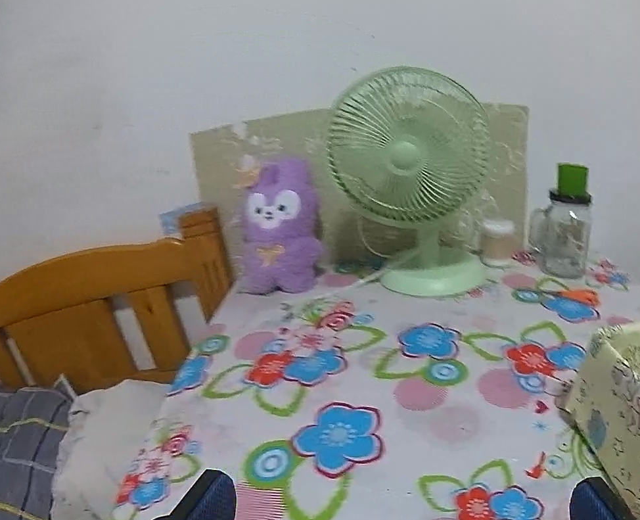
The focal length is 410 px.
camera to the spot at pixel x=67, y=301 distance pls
789 millimetres.
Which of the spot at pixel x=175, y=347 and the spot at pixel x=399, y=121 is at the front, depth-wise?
The spot at pixel x=399, y=121.
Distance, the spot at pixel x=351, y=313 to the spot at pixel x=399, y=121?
266 millimetres.
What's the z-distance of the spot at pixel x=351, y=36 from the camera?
621 millimetres.
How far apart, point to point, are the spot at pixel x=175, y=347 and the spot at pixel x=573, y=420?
747 millimetres.
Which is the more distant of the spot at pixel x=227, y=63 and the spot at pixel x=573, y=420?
The spot at pixel x=227, y=63.
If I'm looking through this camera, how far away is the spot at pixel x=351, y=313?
560 millimetres.
